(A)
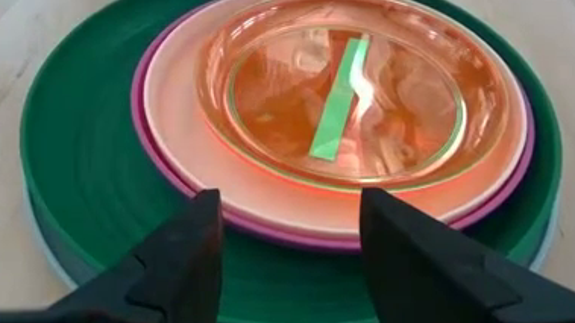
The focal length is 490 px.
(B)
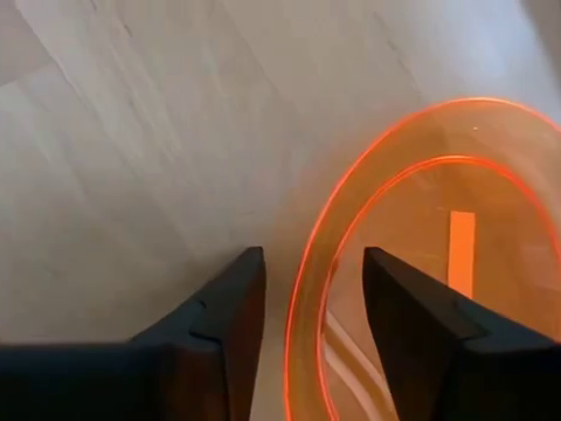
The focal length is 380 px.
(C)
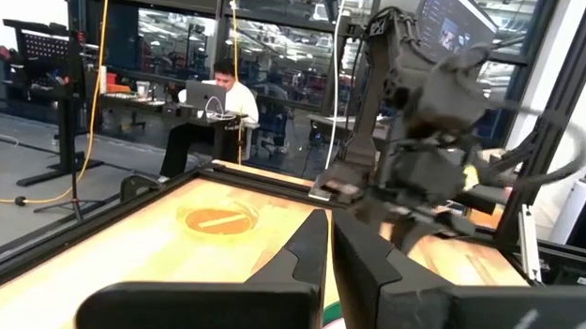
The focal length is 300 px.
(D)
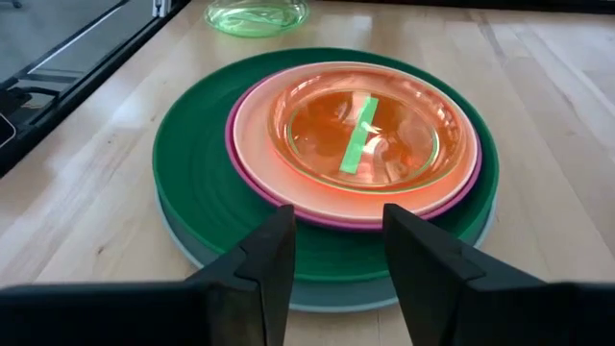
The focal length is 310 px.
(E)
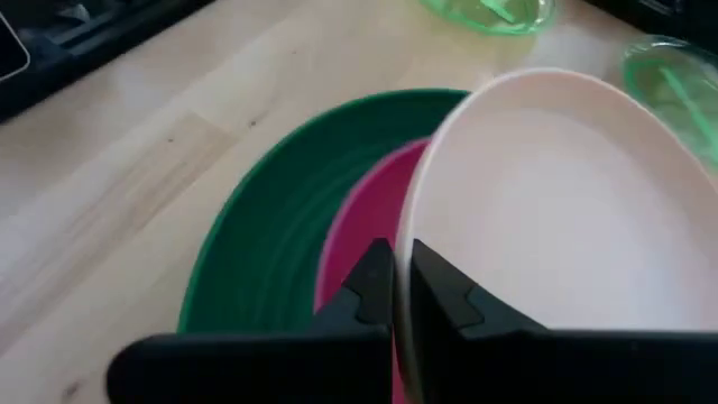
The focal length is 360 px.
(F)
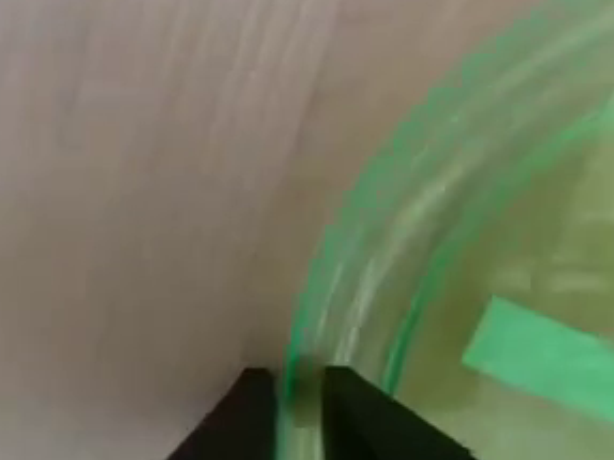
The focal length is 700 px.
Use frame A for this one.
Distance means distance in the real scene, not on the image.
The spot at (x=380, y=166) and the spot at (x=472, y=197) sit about 0.04 metres from each other.
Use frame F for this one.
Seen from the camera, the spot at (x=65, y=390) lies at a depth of 0.10 metres.
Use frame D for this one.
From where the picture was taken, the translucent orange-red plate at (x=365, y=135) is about 0.25 metres away.
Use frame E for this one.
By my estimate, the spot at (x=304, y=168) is 0.16 metres from the camera.
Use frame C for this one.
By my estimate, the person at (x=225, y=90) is 2.16 metres from the camera.
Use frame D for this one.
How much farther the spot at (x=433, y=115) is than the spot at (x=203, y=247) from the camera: 0.08 metres.
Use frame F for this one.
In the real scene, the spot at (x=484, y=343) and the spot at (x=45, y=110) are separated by 0.08 metres, point to point.
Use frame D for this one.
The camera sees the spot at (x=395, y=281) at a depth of 0.10 metres.
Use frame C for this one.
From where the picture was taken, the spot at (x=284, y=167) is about 3.52 metres away.
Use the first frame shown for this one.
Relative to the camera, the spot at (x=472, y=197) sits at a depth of 0.20 metres.
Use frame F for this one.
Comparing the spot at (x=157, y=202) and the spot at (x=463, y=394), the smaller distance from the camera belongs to the spot at (x=157, y=202).
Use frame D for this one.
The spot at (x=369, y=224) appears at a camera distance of 0.18 metres.
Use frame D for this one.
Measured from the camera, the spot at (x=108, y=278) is 0.20 metres away.
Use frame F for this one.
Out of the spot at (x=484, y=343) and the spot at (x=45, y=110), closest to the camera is the spot at (x=45, y=110).
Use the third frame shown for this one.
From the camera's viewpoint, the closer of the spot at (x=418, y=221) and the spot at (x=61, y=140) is the spot at (x=418, y=221).
